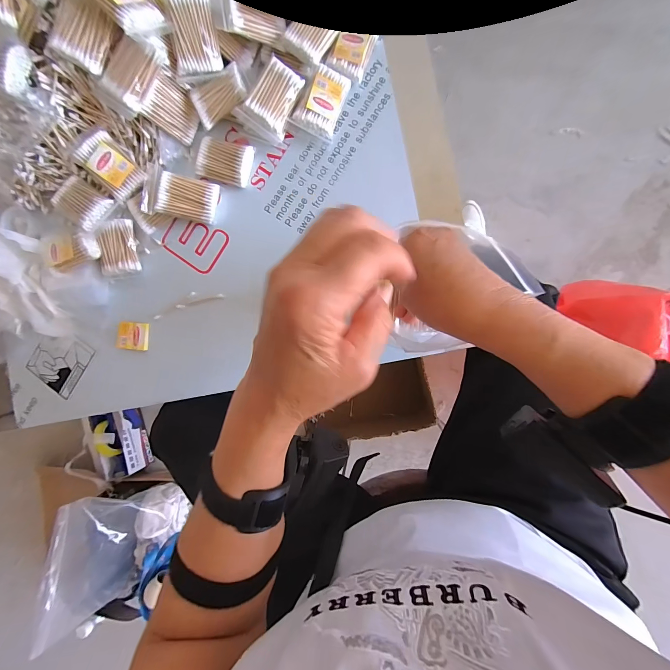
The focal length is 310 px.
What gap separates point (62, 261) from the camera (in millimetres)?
429

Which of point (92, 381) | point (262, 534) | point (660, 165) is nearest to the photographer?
point (262, 534)

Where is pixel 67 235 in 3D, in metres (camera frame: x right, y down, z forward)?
(-0.373, -0.138, 0.428)

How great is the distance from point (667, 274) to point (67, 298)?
1.31m

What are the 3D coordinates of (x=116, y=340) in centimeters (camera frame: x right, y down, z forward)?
(-32.7, 0.9, 45.9)

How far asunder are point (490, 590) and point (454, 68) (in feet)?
3.76

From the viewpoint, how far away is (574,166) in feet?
2.76

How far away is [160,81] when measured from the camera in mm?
386

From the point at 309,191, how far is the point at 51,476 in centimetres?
123.6

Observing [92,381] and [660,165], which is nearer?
[92,381]

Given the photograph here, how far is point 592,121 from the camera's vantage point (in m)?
0.82

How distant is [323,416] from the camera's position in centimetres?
87.3

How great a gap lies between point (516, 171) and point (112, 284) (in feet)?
3.30

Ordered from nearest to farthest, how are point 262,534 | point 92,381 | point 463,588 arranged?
point 463,588, point 262,534, point 92,381

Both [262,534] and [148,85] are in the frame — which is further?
[148,85]

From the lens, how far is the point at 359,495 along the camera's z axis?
1.459ft

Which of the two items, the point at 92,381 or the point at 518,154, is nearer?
the point at 92,381

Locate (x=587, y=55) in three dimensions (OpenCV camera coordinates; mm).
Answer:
(721, -797, 876)

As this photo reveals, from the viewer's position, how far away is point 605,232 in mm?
804

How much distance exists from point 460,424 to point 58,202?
0.63 meters

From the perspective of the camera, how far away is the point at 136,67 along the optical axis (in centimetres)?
36.0

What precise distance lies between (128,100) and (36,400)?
1.517 ft

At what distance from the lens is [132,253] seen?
449 millimetres
